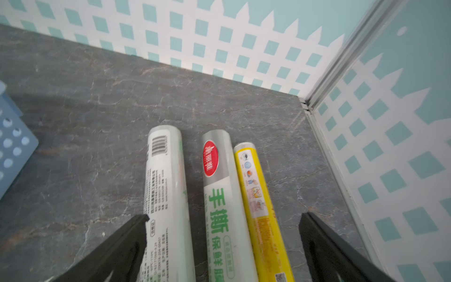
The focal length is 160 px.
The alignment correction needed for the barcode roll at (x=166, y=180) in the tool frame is 66 millimeters left and 37 millimeters down.
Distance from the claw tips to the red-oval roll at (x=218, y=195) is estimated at 94 millimeters.
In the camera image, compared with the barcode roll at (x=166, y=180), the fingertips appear lower.
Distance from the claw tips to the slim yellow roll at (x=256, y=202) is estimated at 117 millimeters.
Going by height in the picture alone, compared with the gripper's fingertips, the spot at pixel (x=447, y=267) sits lower.
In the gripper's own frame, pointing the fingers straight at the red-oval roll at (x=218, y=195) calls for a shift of 6 millimeters left and 54 millimeters down.
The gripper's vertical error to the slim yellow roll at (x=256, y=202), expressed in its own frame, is 71 millimeters down.
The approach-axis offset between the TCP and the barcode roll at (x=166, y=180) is 81 millimeters.
